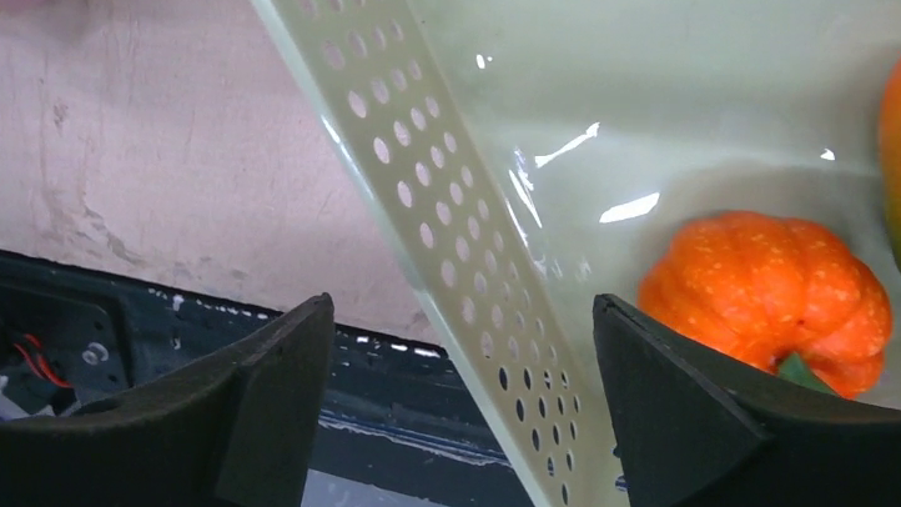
**Does the direction the gripper faces take it within 5 centimetres of the orange pumpkin seen at column 766, row 295?**
Nope.

**Lateral offset, tool tip to the pale green basket seen at column 431, row 164 in cm? No need to be exact.**
Approximately 1 centimetre to the left.

**The pale green basket seen at column 431, row 164: still ahead of the fingertips after they advance 3.3 centimetres in the direction they face?**
Yep.

**How far does the orange pumpkin seen at column 766, row 295 lie from the point of view of this shot in cm? No need to be exact.**
That's 17 centimetres.

